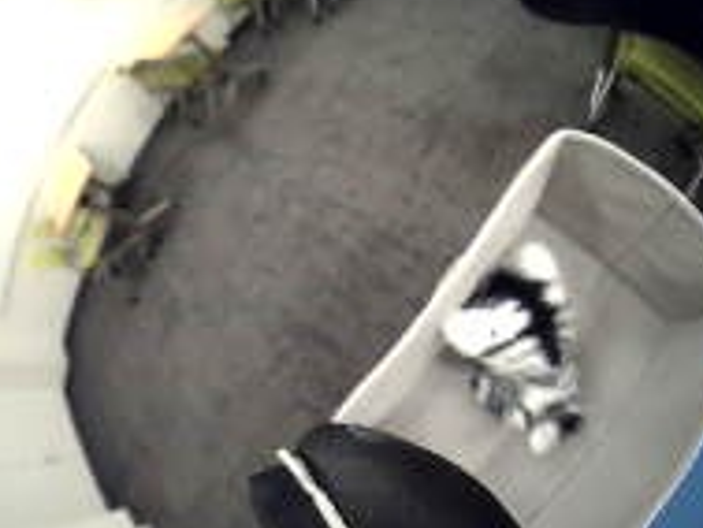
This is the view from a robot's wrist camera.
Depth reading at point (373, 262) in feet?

4.3 feet.

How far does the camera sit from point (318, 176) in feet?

4.9 feet.

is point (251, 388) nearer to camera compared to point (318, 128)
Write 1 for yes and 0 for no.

1

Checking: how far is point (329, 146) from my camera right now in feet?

5.0 feet.

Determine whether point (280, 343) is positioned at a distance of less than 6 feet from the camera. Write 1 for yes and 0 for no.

1

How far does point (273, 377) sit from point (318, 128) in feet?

4.5 feet.

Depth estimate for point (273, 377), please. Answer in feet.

4.3 feet.

